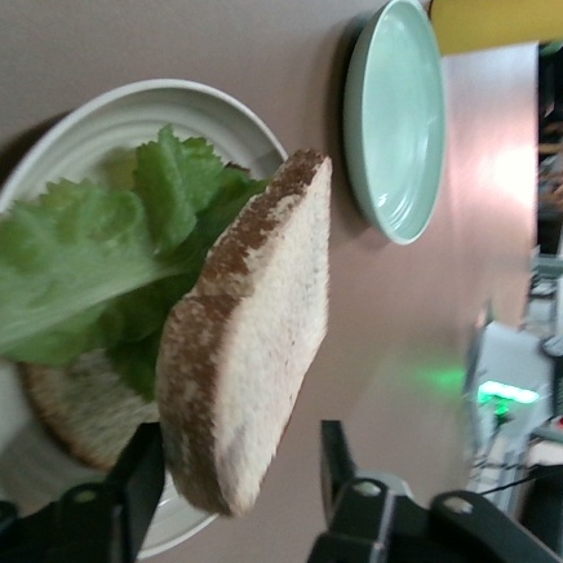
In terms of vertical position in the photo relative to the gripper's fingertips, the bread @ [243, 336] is further up.
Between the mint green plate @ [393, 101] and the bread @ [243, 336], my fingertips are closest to the bread.
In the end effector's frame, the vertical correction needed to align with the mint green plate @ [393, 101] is 17.6 cm up.
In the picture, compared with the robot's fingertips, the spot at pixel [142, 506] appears lower.
